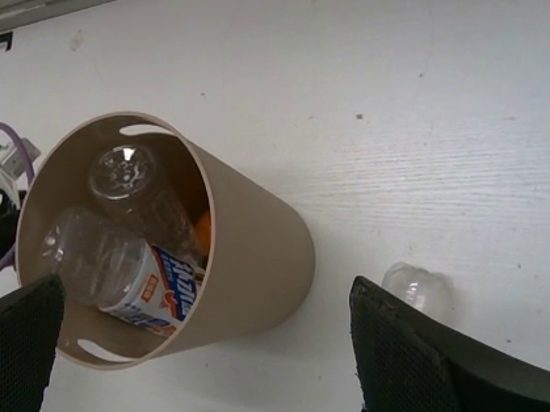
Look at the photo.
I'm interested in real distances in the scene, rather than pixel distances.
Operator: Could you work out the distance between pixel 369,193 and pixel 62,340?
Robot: 33.4 centimetres
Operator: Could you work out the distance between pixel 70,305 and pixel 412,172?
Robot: 35.4 centimetres
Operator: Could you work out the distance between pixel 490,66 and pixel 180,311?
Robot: 38.0 centimetres
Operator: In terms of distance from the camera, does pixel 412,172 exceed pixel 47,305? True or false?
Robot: True
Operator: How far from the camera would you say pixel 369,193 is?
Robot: 55.2 centimetres
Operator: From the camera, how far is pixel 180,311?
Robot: 43.5 centimetres
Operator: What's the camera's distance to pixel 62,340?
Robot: 38.2 centimetres
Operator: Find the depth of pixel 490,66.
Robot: 52.7 centimetres
